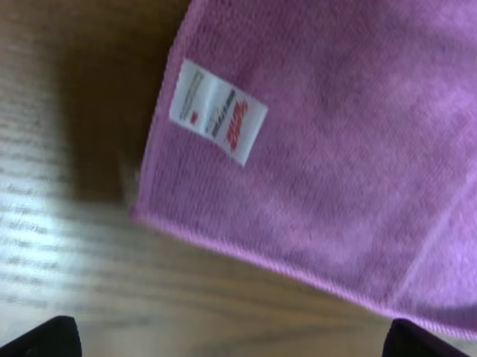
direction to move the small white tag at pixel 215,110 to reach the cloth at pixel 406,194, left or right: right
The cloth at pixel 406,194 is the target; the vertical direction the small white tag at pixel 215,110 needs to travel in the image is down.
